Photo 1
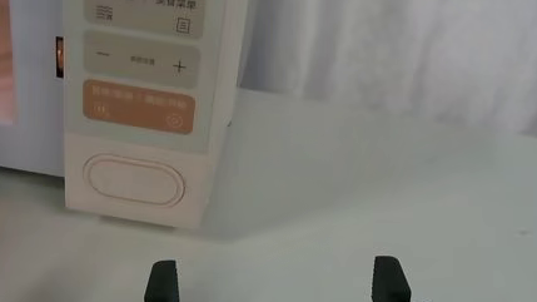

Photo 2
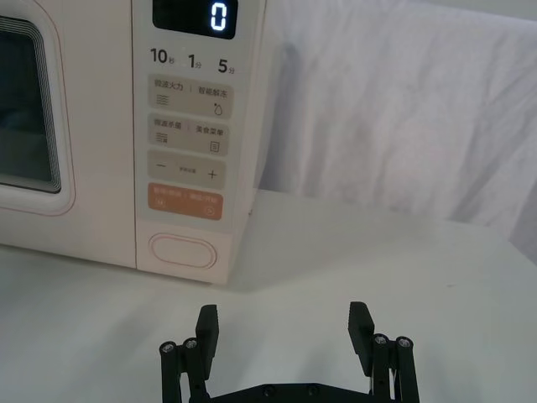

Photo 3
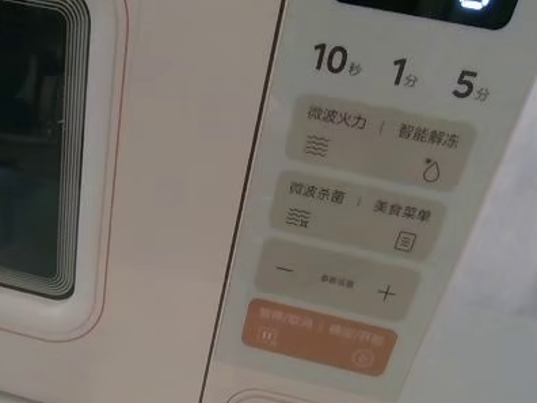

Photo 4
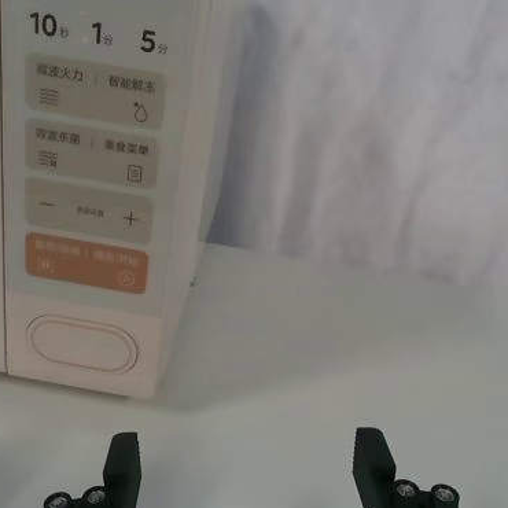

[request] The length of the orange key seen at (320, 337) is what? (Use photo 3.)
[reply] 5.8 cm
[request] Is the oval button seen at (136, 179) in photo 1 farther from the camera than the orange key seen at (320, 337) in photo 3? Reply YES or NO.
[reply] YES
